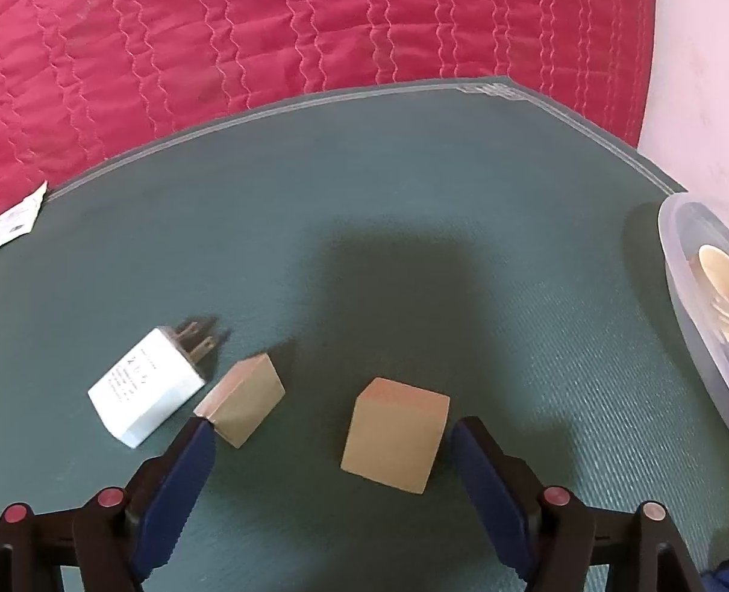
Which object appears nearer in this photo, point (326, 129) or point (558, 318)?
point (558, 318)

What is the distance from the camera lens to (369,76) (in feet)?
1.426

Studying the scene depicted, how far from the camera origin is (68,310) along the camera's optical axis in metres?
0.181

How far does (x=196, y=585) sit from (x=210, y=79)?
47.6 centimetres

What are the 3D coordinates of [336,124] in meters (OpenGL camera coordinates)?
(-0.024, 0.161, -0.322)

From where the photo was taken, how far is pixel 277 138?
0.309 m

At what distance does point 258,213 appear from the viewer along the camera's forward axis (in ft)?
0.740

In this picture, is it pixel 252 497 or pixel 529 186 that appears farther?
pixel 529 186

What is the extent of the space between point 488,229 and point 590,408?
11.4 centimetres

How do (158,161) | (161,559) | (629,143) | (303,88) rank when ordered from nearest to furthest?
(161,559)
(158,161)
(303,88)
(629,143)

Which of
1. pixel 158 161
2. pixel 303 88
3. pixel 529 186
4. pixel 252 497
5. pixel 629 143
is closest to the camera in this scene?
pixel 252 497

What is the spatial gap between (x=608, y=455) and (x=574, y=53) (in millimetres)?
675

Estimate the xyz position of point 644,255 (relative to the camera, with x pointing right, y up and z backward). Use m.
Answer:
(0.177, 0.029, -0.184)

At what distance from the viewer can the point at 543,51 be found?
466mm

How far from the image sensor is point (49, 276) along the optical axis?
0.208 m

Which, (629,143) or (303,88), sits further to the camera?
(629,143)

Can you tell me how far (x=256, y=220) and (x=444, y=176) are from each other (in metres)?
0.130

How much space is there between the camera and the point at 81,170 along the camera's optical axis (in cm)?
35.9

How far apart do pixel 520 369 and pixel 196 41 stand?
1.518 ft

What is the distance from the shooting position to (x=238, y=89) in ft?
1.275

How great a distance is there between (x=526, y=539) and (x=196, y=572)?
105mm

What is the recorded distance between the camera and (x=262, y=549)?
0.319ft

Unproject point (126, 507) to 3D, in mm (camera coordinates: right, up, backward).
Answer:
(-52, -46, -59)
